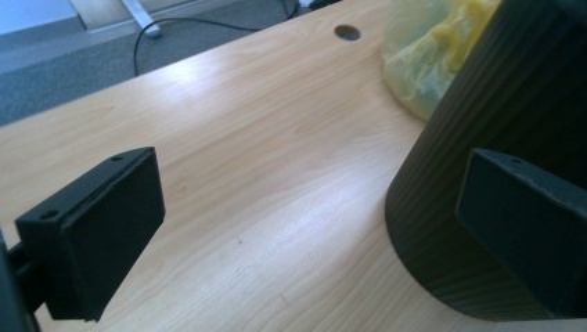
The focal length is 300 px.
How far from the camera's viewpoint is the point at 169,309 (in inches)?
10.76

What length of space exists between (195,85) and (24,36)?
1388 millimetres

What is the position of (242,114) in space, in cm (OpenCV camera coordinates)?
(-6.9, -7.1, 41.1)

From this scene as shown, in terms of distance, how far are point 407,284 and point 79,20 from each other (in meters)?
1.736

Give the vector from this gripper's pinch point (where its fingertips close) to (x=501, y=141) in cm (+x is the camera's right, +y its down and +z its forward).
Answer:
(11.8, -1.0, 6.8)

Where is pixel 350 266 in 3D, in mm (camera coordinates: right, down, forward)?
(59, 104, 310)

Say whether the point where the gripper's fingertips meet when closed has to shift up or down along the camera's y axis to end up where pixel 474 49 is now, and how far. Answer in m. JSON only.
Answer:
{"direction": "up", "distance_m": 0.075}

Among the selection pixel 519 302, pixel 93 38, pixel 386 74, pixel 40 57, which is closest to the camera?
pixel 519 302

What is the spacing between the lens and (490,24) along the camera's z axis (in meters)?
0.185

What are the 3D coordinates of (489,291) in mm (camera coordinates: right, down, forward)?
(152, 97, 231)

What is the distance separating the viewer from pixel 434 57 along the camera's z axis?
1.311 feet

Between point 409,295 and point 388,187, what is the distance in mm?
123

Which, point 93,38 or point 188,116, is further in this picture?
point 93,38

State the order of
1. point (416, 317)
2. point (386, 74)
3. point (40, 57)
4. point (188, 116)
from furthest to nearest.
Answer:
1. point (40, 57)
2. point (386, 74)
3. point (188, 116)
4. point (416, 317)

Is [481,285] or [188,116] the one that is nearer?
[481,285]

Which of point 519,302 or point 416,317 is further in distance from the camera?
point 416,317

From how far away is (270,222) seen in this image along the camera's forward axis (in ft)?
1.078

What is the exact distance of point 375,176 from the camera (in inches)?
14.76

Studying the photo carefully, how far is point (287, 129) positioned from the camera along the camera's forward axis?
40.3 centimetres

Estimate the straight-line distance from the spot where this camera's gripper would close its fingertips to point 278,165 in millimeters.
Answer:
264

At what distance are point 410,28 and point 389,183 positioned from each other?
23.1 centimetres

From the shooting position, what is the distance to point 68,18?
1.339 meters

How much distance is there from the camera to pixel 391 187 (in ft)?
1.145

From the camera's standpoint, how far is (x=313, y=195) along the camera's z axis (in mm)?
351

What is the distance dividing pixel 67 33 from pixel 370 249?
169.6 centimetres

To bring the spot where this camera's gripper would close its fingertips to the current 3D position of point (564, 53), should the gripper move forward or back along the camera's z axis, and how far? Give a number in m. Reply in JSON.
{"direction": "forward", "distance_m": 0.030}

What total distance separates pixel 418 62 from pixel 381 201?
0.203 metres
